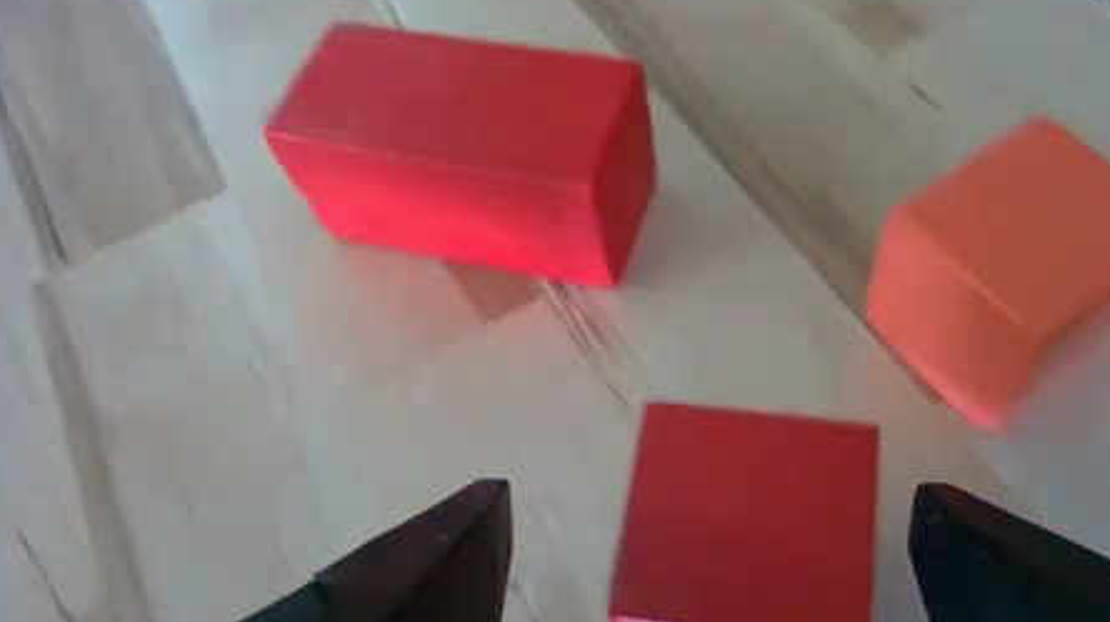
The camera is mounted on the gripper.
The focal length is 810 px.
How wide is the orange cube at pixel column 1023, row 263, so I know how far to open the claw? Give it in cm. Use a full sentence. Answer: The span of the orange cube at pixel column 1023, row 263 from edge to edge is 2.9cm.
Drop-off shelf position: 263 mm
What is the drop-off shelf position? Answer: 263 mm
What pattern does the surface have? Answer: Wood grain with plank seams
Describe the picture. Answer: Two red blocks and an orange block sit on a pale wooden surface, with dark gripper fingers at the bottom edge.
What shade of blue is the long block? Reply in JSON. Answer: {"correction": "The long block is not blue", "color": "red"}
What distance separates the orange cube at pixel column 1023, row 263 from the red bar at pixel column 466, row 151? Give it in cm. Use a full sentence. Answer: The distance separating the orange cube at pixel column 1023, row 263 and the red bar at pixel column 466, row 151 is roughly 8.6cm.
